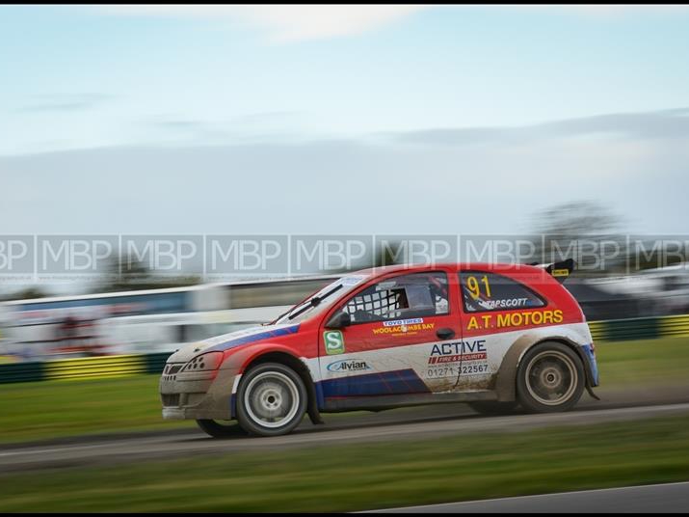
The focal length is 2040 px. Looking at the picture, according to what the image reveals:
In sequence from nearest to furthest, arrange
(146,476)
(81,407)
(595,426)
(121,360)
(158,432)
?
(146,476)
(595,426)
(158,432)
(81,407)
(121,360)

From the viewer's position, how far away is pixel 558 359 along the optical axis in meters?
21.3

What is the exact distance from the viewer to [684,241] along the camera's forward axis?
7076cm

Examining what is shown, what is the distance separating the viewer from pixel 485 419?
843 inches

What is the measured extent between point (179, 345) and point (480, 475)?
3245 cm

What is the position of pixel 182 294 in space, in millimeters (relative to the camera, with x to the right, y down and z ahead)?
(-3911, 873, 49164)

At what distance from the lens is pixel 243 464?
16589 mm

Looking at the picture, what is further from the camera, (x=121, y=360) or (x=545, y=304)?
(x=121, y=360)

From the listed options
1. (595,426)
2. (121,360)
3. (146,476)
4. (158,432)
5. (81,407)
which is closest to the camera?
(146,476)

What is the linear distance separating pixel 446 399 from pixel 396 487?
628cm

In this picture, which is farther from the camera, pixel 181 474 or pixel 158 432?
pixel 158 432

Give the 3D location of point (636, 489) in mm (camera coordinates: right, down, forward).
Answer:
(2005, 1585, 13997)

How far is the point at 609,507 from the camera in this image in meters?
12.7

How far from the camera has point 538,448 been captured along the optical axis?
56.7 feet

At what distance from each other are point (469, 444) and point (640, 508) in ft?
17.9

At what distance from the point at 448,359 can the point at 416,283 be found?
87cm

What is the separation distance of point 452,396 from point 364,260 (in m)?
43.7

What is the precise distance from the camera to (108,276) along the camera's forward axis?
66.5m

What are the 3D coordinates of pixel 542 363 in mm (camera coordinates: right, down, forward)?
(2062, 1091, 21264)

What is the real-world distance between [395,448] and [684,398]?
8307 mm

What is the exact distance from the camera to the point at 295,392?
19841 millimetres

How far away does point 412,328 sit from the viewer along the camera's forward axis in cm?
2046

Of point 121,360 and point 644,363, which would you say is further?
point 121,360
